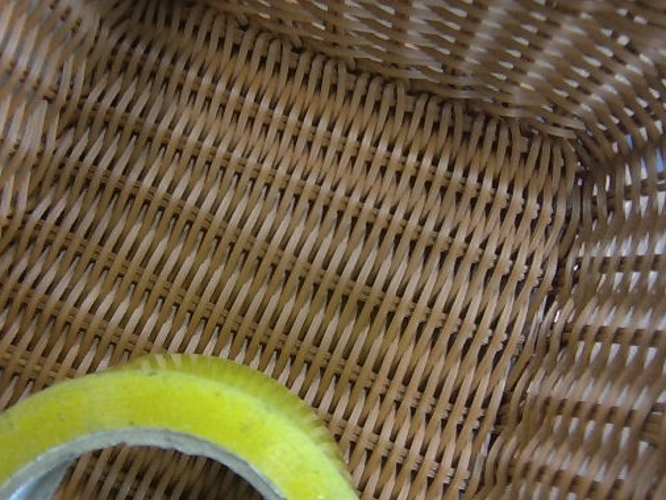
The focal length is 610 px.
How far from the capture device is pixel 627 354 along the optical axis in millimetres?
175

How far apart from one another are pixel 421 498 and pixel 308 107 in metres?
0.133

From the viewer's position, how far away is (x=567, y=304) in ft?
0.659

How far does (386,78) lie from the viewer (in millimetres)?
212

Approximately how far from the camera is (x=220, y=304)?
0.199m

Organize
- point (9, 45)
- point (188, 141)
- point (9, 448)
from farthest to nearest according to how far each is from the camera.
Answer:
point (188, 141), point (9, 45), point (9, 448)

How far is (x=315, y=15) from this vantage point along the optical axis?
0.660 feet

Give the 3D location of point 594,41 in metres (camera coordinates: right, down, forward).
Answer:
(0.074, -0.059, 0.178)

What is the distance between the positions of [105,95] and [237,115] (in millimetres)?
45

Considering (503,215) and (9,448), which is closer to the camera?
(9,448)

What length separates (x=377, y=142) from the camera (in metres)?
0.211

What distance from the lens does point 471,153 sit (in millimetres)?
212

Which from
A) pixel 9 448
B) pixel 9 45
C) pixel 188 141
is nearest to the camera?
pixel 9 448

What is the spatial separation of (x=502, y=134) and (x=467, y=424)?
3.85 inches

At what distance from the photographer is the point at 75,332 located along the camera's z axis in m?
0.194

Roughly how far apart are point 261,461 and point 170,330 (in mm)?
78

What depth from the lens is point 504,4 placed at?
6.90 inches

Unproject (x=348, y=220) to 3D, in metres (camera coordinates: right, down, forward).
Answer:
(0.005, -0.010, 0.205)

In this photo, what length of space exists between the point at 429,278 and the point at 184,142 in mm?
94

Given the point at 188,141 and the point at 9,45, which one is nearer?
the point at 9,45

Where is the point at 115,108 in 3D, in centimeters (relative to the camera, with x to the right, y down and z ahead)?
(-7.4, -4.8, 20.6)

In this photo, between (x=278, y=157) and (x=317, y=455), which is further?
(x=278, y=157)

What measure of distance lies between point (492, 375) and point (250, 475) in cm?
10.2
